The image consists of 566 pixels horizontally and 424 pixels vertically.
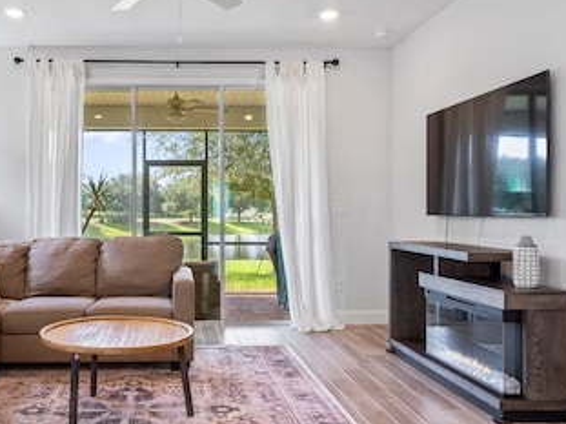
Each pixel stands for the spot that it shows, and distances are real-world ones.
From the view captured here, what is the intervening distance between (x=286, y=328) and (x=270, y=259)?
2.31ft

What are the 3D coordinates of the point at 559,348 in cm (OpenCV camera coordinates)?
(140, 72, 315)

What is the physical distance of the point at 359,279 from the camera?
5.70 metres

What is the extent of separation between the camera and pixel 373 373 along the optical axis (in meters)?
3.95

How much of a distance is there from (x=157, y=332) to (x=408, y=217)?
3002mm

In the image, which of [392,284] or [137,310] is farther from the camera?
[392,284]

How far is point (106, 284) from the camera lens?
4207 mm

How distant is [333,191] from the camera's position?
5.66 m

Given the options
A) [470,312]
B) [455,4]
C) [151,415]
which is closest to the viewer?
[151,415]

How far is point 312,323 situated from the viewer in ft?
17.5

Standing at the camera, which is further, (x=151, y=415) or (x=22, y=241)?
(x=22, y=241)

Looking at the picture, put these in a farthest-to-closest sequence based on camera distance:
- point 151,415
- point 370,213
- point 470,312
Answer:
point 370,213 → point 470,312 → point 151,415

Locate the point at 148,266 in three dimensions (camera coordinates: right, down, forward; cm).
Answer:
(-109, 44, 430)

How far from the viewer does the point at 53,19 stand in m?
4.36

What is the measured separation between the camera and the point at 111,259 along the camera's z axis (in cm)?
430

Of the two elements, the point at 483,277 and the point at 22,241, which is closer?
the point at 483,277

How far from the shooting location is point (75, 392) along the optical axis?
8.31 feet

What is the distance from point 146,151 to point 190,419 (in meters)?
3.16

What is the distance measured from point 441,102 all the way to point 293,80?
56.1 inches

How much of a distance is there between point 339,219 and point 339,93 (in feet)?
4.07

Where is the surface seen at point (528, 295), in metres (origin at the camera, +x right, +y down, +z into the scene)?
(1.24, 0.44, 3.13)

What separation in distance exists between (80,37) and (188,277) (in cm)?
253

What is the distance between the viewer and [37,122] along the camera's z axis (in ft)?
16.2
